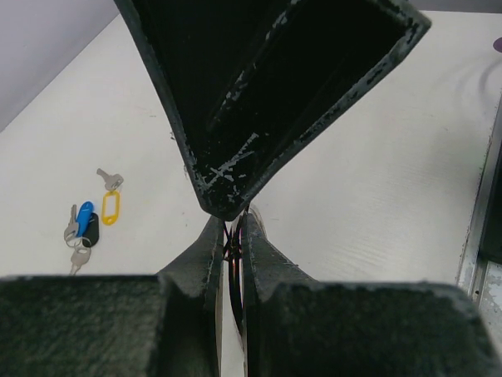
Q1. Would cropping away the right half of this picture keep the grey key seen at <71, 231> in view?
A1. yes

Q2. To back off from the silver key seen at <113, 181>, should the gripper head right or left in the camera's view?
A2. right

